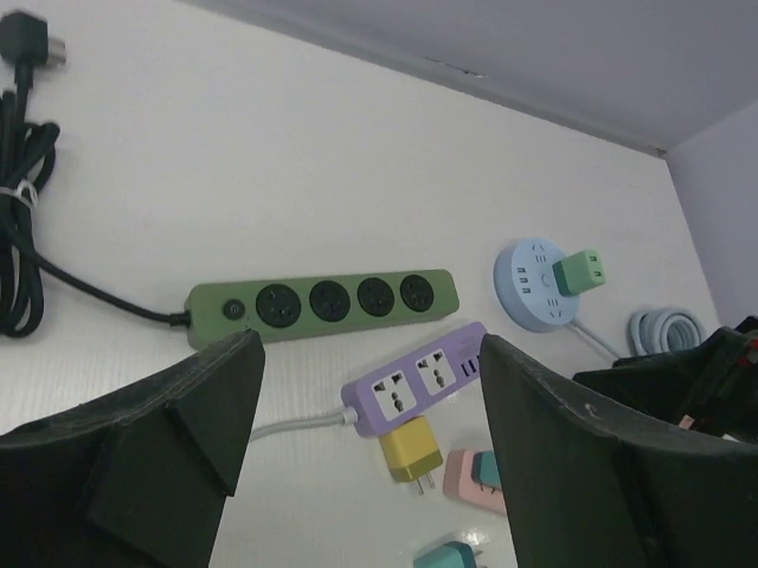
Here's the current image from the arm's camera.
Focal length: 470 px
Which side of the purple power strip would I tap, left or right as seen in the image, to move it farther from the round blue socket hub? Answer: right
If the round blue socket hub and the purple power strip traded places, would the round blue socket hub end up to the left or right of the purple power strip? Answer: left
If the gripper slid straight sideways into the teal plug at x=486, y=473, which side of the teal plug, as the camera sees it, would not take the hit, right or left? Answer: right
